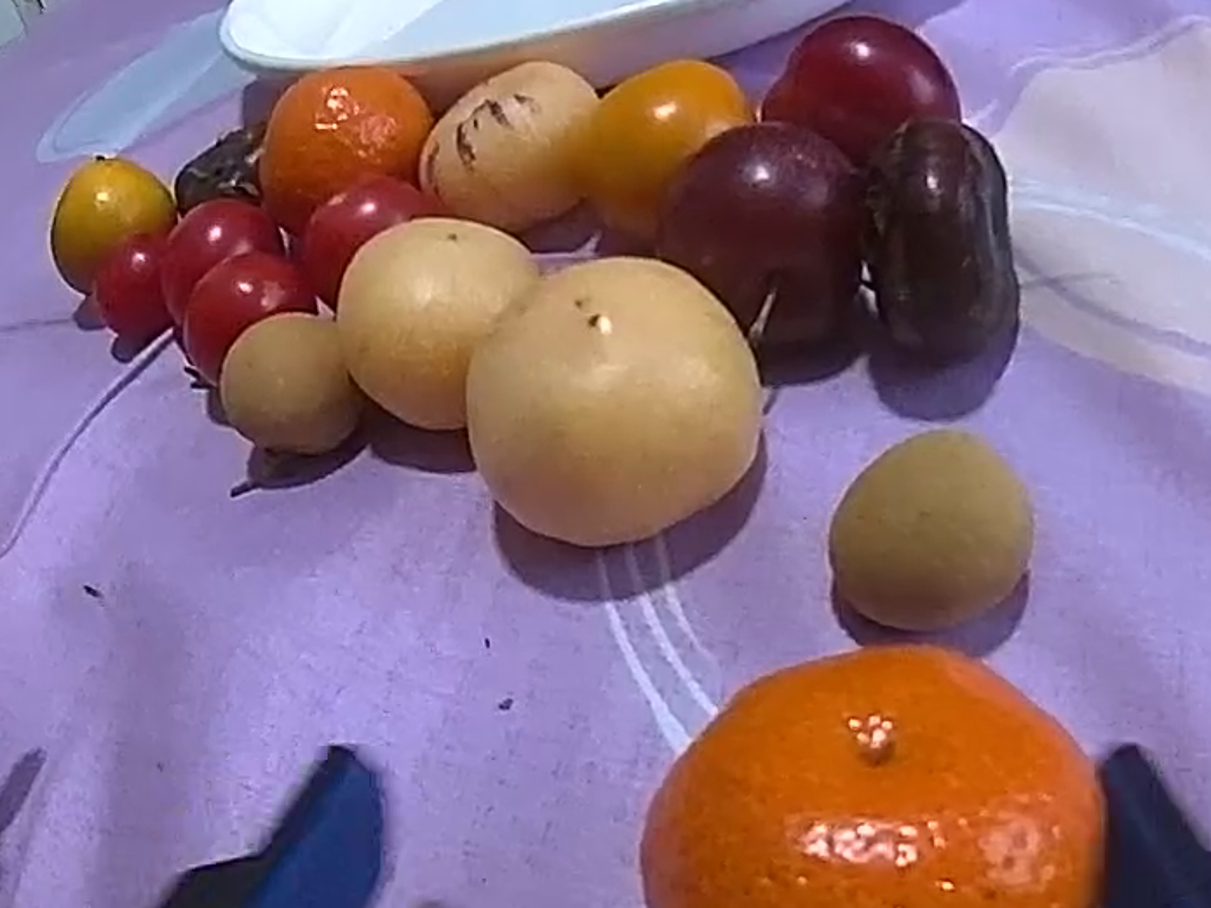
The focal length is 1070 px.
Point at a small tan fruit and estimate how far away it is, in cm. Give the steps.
Pixel: (934, 528)
Endpoints: (830, 531), (1032, 531)
Size in the image = 1032 - 830 = 202 px
Actual size ≈ 2.8 cm
Distance from the camera = focal length · actual size / size in the image = 1070 · 2.8 / 202 = 14.8 cm
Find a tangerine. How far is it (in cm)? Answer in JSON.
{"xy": [877, 851], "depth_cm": 8.9}
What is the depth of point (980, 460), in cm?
14.3
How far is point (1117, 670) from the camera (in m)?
0.140
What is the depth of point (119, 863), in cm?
14.5
